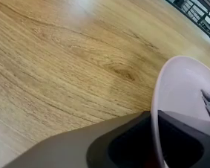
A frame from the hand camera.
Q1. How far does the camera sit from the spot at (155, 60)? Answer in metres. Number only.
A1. 0.172

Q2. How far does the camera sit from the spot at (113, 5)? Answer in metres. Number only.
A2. 0.215

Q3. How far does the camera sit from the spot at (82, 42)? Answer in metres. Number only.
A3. 0.141

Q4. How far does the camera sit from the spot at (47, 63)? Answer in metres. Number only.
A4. 0.115

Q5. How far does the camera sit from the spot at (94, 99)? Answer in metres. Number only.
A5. 0.116

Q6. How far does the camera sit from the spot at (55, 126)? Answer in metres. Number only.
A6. 0.096

